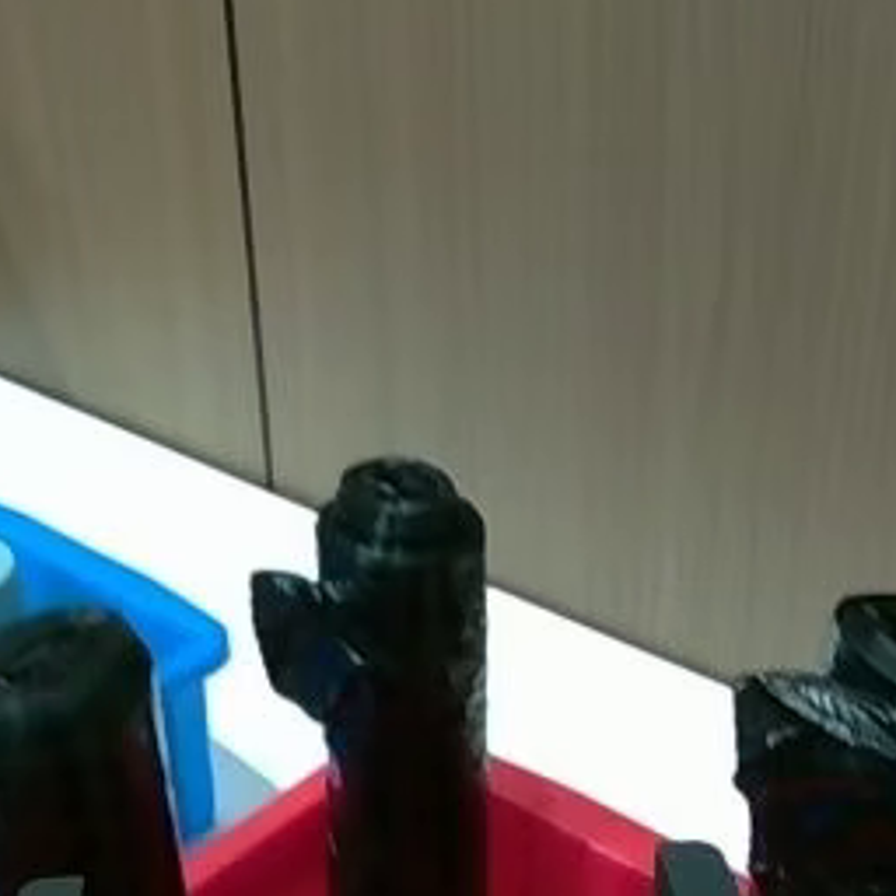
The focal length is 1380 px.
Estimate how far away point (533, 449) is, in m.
0.541
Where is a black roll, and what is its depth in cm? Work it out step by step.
Position in the image: (372, 642)
Edges: (281, 693), (481, 693)
Size in the image = 481 - 281 = 200 px
Actual size ~ 4.7 cm
Depth = focal length * actual size / size in the image = 1380 * 4.7 / 200 = 32.4 cm
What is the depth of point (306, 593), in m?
0.311
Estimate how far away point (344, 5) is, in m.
0.530
